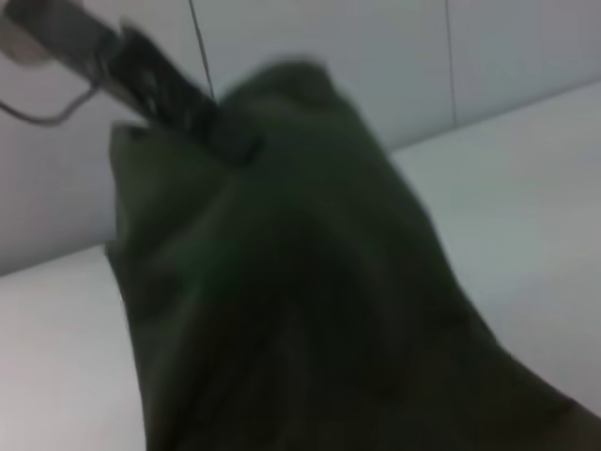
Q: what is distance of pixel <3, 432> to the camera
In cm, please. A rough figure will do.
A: I'd estimate 38 centimeters.
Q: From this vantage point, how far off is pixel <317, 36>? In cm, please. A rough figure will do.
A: Maybe 77 centimeters.
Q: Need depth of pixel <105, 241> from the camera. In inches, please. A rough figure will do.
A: That's 28 inches.
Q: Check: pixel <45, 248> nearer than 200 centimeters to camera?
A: Yes.
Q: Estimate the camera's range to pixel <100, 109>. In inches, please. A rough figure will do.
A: It's roughly 27 inches from the lens.
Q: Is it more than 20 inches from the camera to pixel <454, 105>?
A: Yes.
